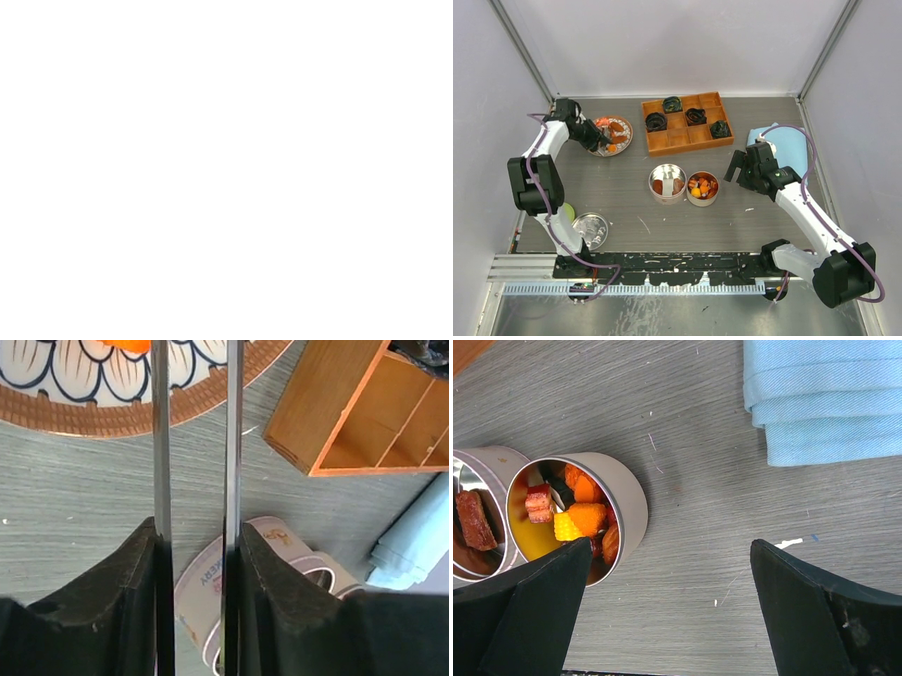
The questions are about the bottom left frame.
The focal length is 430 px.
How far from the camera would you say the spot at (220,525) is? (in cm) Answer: 34.9 centimeters
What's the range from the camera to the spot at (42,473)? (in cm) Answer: 21.5 centimeters
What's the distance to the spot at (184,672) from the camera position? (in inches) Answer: 19.7 inches
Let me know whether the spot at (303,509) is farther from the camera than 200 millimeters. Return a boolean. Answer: true
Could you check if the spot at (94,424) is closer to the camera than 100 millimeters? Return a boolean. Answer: false
